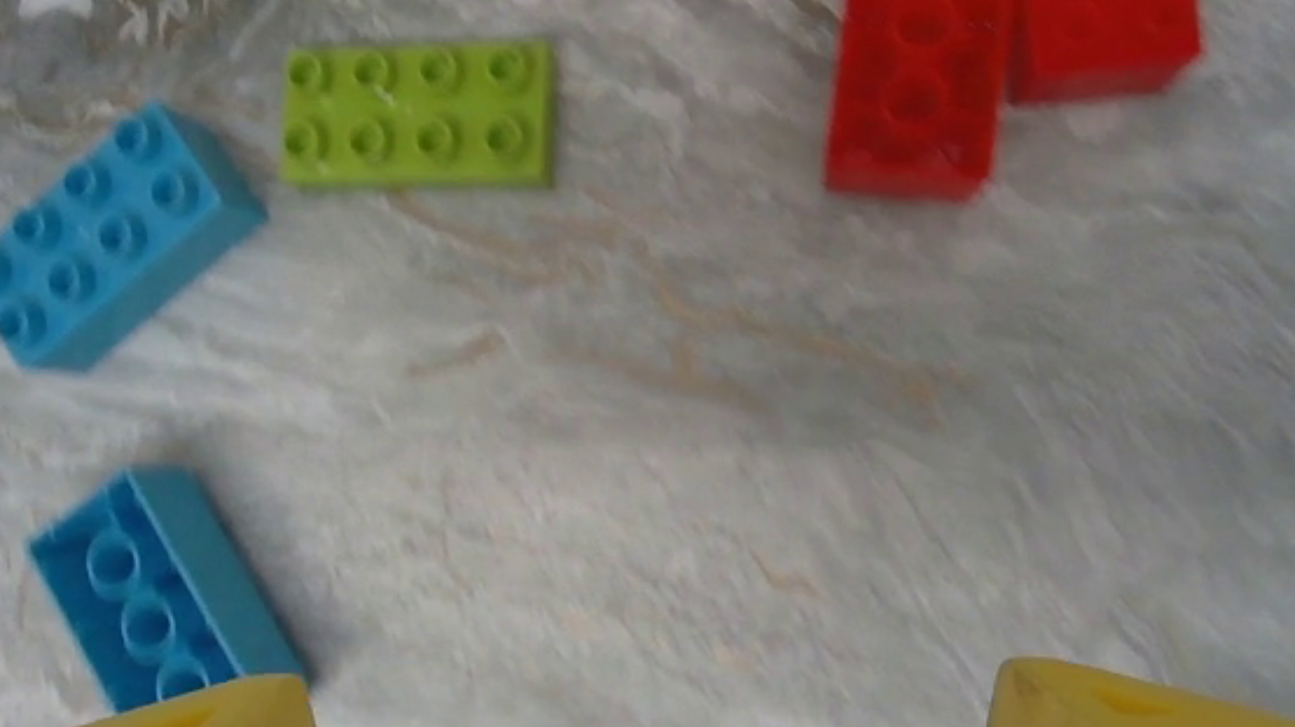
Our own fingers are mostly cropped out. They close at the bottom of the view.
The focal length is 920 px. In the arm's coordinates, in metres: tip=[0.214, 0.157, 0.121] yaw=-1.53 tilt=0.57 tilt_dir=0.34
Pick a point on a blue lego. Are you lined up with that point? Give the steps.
Blue lego: at (157, 202)
Spot straight below the gripper: (742, 574)
Offset right in the picture ≈ -0.125 m
Offset up in the picture ≈ 0.084 m
Picture right, in the arm's axes = (cos(yaw), sin(yaw)) = (cos(-1.53), sin(-1.53)) = (0.041, -0.999)
Picture up, in the arm's axes = (-sin(yaw), cos(yaw)) = (0.999, 0.041)
Move = offset right × picture right + offset up × picture up = -0.125 × (0.041, -0.999) + 0.084 × (0.999, 0.041) = (0.079, 0.128) m
New position = tip + move = (0.214, 0.157) + (0.079, 0.128) = (0.293, 0.285) m
Distance to move = √(0.079² + 0.128²) = 0.150 m
Lined up (within 0.02 m)? 0.150 ≥ 0.02, so no
